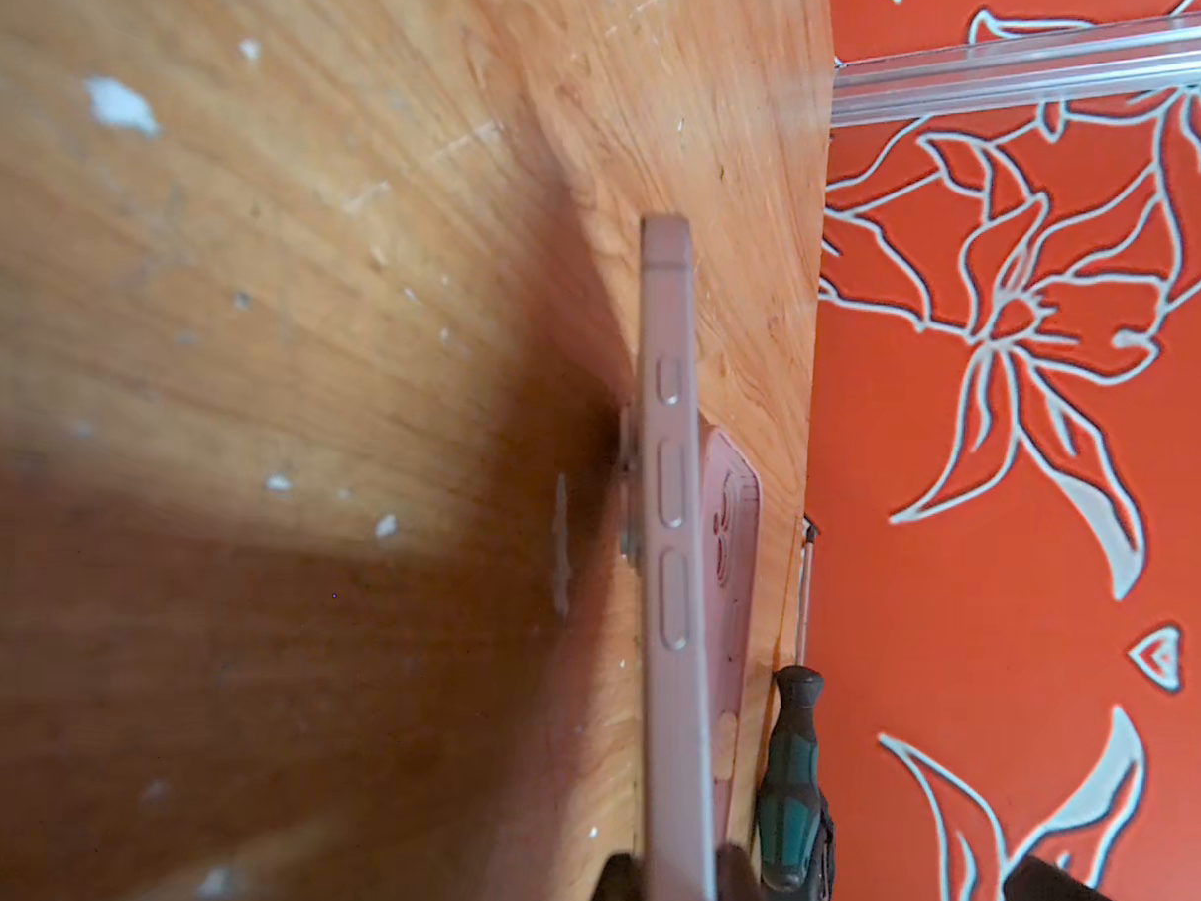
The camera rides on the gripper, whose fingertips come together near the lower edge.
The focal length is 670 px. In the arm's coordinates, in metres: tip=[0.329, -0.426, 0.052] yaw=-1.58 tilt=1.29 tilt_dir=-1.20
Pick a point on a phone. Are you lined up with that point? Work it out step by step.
Phone: at (679, 851)
Where the gripper would land if lowered vertically: (456, 849)
Gap right in the image ≈ -0.019 m (measured parallel to the ground, though from here the point appears right of the landing spot)
Gap up in the image ≈ 0.019 m
Image right, in the arm's axes = (cos(yaw), sin(yaw)) = (cos(-1.58), sin(-1.58)) = (-0.009, -1.000)
Image up, in the arm's axes = (-sin(yaw), cos(yaw)) = (1.000, -0.009)
Move = gap right × image right + gap up × image up = -0.019 × (-0.009, -1.000) + 0.019 × (1.000, -0.009) = (0.019, 0.019) m
Target = tip + move = (0.329, -0.426) + (0.019, 0.019) = (0.348, -0.407) m
Length of the move = √(0.019² + 0.019²) = 0.027 m
Lined up (within 0.02 m)? 0.027 ≥ 0.02, so no
